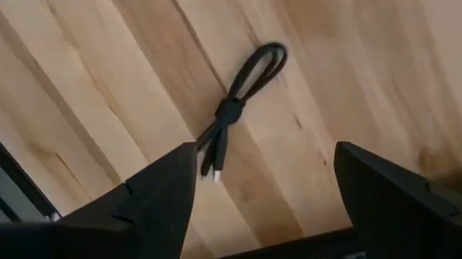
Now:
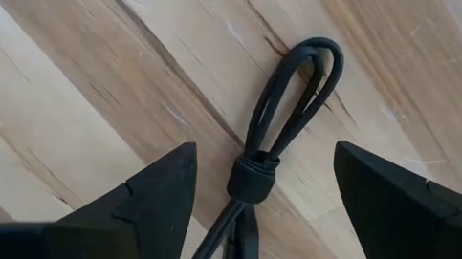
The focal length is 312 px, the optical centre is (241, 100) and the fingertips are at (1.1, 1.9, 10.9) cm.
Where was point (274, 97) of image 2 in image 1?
[248, 69]
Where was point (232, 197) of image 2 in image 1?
[217, 118]
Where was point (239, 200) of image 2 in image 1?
[220, 121]
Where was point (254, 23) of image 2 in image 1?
[244, 26]
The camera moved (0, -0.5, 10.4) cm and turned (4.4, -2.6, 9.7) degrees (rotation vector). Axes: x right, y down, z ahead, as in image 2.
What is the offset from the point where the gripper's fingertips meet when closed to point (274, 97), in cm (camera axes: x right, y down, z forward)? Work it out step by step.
Match in image 1: (248, 69)
Lens distortion: small
Corrected for the turn = (248, 69) rotated by (-4.4, 2.6, -9.7) degrees = (259, 91)
Shift in x = 259 − 274 = -15 px
Pixels from centre = 259 − 241 = 18 px
Depth = (focal length × move right − pixels from centre × move ahead) / shift = (312 × 0 − 18 × 10.4) / (-15) = (0 − 187.2) / (-15) = -187.2 / (-15) = 12.5 cm
Right of the camera = (x − centre x) × depth / focal length = (274 − 241) × 12.5 / 312 = 1.3 cm
Down from the camera = (y − centre y) × depth / focal length = (97 − 100) × 12.5 / 312 = -0.1 cm
Offset = (right, down, depth) − fingertips = (1.3, -0.1, 12.5) − (1.1, 1.9, 10.9) = (0.2, -2.0, 1.6) cm
Between the fingers? no
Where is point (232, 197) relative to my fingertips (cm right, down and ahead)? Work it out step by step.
Match in image 1: (217, 118)
Lens distortion: small
Corrected for the turn = (217, 118) rotated by (-4.4, 2.6, -9.7) degrees = (236, 145)
Shift in y = 145 − 197 = -52 px
Pixels from centre = 145 − 100 = 45 px
Depth = (focal length × move down − pixels from centre × move ahead) / shift = (312 × (-0.5) − 45 × 10.4) / (-52) = (-156 − 468) / (-52) = -624 / (-52) = 12.0 cm
Right of the camera = (x − centre x) × depth / focal length = (232 − 241) × 12.0 / 312 = -0.3 cm
Down from the camera = (y − centre y) × depth / focal length = (197 − 100) × 12.0 / 312 = 3.7 cm
Offset = (right, down, depth) − fingertips = (-0.3, 3.7, 12.0) − (1.1, 1.9, 10.9) = (-1.4, 1.8, 1.1) cm
Between the fingers? no
